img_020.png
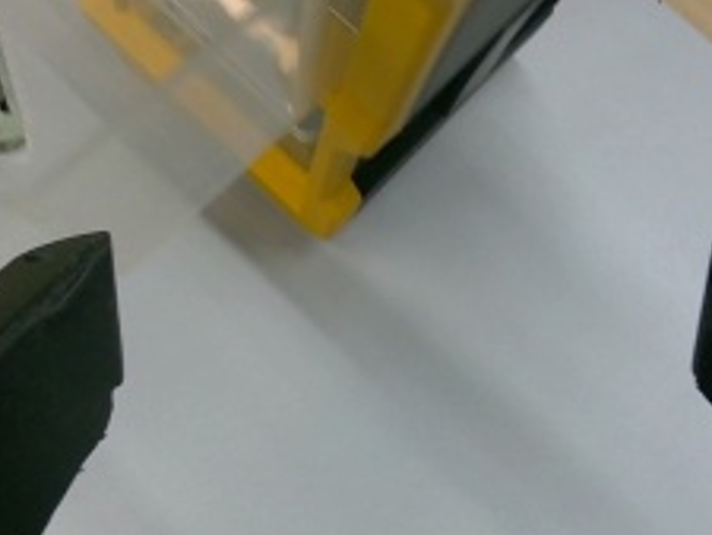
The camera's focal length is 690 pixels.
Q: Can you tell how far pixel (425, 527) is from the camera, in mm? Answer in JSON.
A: {"result_mm": 292}
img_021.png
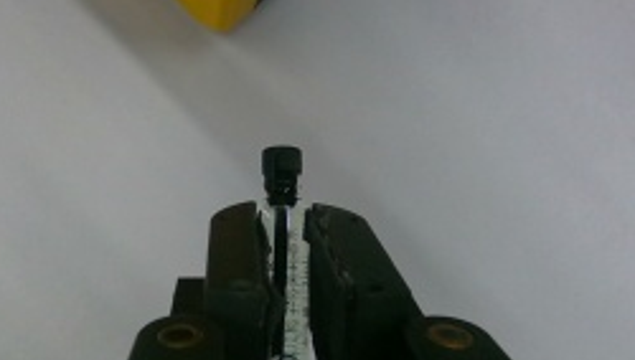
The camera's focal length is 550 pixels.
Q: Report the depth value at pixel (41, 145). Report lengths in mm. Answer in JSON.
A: {"result_mm": 199}
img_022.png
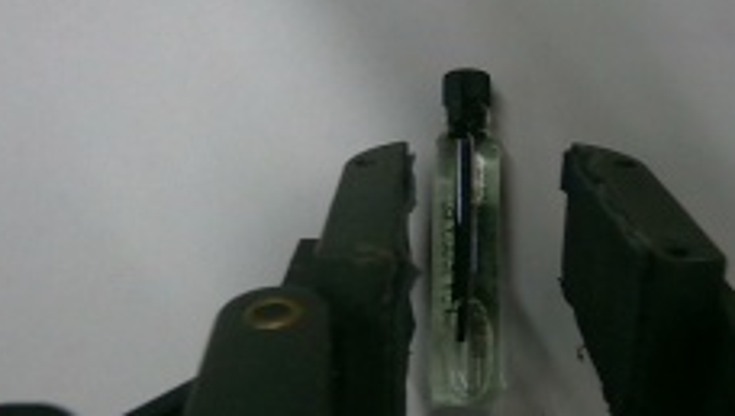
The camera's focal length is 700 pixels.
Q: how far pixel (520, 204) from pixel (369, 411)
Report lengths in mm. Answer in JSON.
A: {"result_mm": 52}
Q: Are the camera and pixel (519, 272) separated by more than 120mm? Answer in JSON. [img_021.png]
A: {"result": true}
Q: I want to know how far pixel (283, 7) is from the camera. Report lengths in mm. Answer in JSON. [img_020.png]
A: {"result_mm": 127}
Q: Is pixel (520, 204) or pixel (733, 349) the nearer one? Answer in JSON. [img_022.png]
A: {"result": "pixel (733, 349)"}
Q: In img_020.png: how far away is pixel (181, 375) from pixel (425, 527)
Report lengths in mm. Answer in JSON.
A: {"result_mm": 119}
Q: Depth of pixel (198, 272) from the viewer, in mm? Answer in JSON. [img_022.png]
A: {"result_mm": 116}
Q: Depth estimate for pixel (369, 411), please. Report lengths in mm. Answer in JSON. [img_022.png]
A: {"result_mm": 76}
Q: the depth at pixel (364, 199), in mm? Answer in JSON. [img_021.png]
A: {"result_mm": 227}
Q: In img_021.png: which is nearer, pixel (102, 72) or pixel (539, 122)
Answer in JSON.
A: {"result": "pixel (102, 72)"}
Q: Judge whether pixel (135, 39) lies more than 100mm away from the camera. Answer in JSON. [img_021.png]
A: {"result": true}
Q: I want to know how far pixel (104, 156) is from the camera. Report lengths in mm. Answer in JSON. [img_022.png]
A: {"result_mm": 121}
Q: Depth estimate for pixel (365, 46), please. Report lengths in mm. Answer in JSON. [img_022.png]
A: {"result_mm": 123}
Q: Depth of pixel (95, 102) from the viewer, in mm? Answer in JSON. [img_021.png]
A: {"result_mm": 206}
